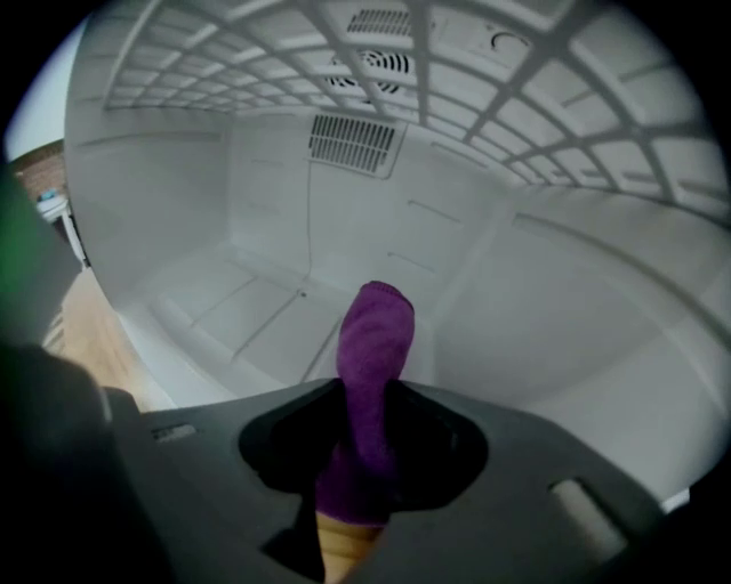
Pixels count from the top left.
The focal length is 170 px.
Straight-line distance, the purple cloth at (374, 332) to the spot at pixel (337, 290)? about 11.4 centimetres
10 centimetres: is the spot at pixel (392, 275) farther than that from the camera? yes
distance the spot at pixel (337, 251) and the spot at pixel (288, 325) about 9.7 centimetres
